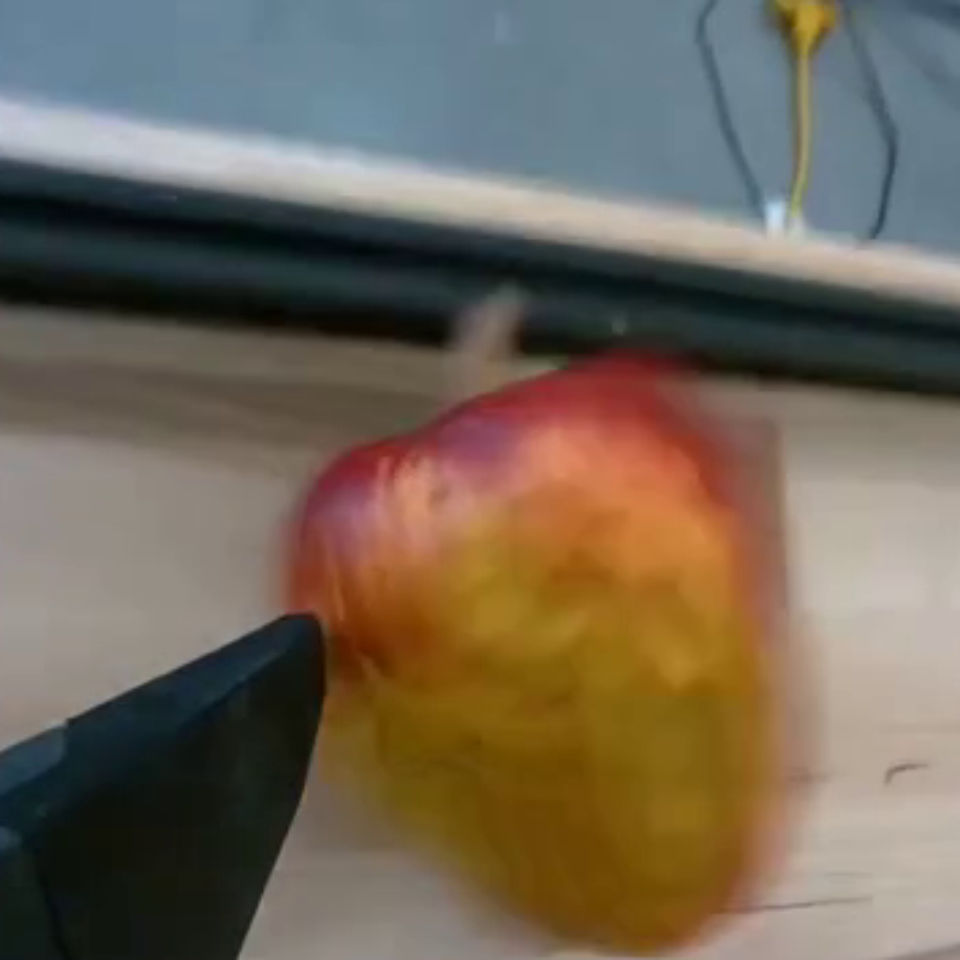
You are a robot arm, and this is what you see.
What's the distance between the gripper's fingertips and the fruit at (547,640)?
Answer: That's about 0.9 in.
